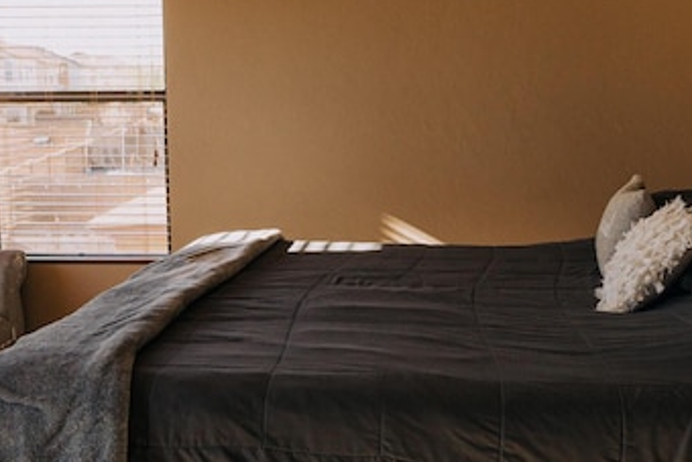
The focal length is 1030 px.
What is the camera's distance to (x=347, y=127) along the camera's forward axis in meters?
4.89

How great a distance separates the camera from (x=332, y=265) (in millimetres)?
3604

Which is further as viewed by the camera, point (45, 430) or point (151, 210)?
point (151, 210)

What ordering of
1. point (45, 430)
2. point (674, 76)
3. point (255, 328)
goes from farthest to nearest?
1. point (674, 76)
2. point (255, 328)
3. point (45, 430)

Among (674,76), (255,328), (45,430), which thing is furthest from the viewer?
(674,76)

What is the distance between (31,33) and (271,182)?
1.38 metres

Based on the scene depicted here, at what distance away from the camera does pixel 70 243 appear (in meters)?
5.21

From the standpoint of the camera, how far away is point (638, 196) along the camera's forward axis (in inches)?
131

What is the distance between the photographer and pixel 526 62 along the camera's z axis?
15.5ft

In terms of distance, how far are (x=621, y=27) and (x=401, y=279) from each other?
1.97 m

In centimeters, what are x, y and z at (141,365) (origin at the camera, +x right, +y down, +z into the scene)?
(-47, 31, 243)

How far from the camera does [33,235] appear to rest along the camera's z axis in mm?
5227

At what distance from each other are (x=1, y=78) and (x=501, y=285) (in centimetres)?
301

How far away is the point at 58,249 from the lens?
522cm

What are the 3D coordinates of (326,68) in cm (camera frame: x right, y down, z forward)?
(-9, -77, 486)

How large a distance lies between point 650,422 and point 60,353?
1325 millimetres

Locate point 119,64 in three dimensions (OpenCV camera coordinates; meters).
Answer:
(-1.10, -0.81, 5.06)

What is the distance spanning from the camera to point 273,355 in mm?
2503

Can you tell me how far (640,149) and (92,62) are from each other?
104 inches

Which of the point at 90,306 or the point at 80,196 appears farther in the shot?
the point at 80,196

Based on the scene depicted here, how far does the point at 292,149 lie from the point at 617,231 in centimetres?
205

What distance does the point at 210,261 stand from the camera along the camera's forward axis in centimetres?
340

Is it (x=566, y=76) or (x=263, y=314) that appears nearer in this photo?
(x=263, y=314)
